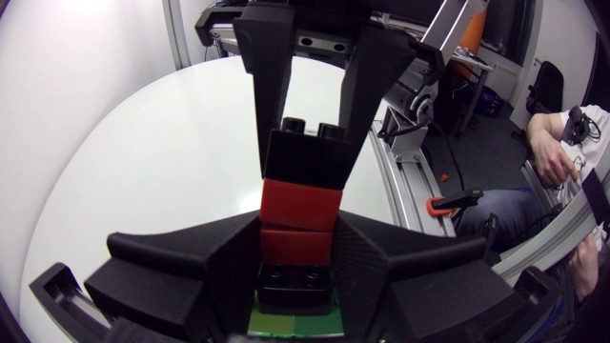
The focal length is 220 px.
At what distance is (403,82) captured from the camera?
288 mm

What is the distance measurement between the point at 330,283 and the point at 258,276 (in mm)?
30

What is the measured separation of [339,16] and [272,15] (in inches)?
1.44

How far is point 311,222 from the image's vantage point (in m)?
0.085

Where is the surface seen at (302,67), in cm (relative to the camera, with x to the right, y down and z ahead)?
(2.7, -30.4, 70.6)

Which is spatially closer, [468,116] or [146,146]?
[146,146]

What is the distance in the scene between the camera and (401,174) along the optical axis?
0.319 m

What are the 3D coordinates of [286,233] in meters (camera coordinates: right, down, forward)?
(-0.003, 0.032, 0.084)

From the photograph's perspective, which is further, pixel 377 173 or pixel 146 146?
pixel 146 146

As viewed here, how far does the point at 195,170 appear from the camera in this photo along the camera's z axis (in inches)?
14.91

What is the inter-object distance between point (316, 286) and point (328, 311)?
0.056ft

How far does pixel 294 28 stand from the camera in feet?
0.348

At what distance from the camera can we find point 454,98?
4.103 feet

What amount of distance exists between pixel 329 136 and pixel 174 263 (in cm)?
6.9

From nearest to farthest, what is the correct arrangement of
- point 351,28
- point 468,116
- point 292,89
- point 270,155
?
1. point 270,155
2. point 351,28
3. point 292,89
4. point 468,116

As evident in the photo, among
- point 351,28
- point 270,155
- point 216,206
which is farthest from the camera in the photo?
point 216,206

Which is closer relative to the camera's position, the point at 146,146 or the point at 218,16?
the point at 218,16

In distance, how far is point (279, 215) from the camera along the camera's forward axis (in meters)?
0.085

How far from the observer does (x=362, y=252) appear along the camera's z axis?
0.051m

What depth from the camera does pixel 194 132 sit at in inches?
18.11

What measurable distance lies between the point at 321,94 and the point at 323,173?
512 mm

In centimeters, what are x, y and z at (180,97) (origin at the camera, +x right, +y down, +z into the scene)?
(-35.5, -17.9, 59.1)

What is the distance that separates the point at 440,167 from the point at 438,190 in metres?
1.282
